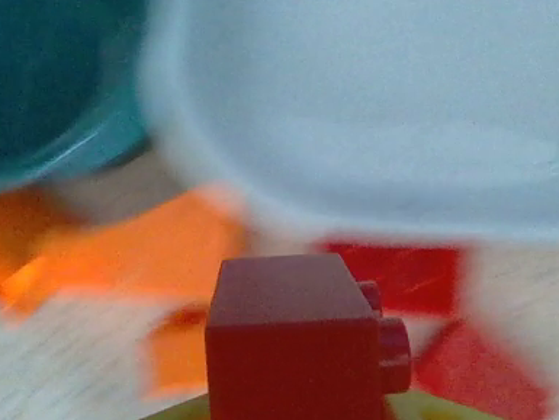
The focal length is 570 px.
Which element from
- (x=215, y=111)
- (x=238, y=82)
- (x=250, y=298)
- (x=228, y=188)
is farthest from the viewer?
(x=238, y=82)

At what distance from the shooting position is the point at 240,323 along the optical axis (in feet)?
0.204

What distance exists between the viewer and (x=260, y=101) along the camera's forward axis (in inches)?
8.15

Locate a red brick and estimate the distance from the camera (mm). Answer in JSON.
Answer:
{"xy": [296, 390], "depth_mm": 63}

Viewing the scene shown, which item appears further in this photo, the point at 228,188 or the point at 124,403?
the point at 124,403

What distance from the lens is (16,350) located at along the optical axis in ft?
0.717

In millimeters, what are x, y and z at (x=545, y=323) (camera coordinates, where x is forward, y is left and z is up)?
(192, -92, -39)

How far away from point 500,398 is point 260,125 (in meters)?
0.122

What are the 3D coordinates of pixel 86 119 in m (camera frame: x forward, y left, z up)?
(0.147, 0.049, 0.023)

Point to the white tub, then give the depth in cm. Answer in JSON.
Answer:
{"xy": [447, 71], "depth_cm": 20.0}

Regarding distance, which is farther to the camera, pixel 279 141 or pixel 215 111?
pixel 279 141

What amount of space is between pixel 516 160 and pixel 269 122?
0.290ft

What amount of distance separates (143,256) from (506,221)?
4.72 inches

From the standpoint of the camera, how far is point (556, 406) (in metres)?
0.190

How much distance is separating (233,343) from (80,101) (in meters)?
0.176

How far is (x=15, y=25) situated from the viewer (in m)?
0.223

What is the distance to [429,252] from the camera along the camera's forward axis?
0.587 feet

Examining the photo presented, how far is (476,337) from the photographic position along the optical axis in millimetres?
181

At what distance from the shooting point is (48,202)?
0.216 m
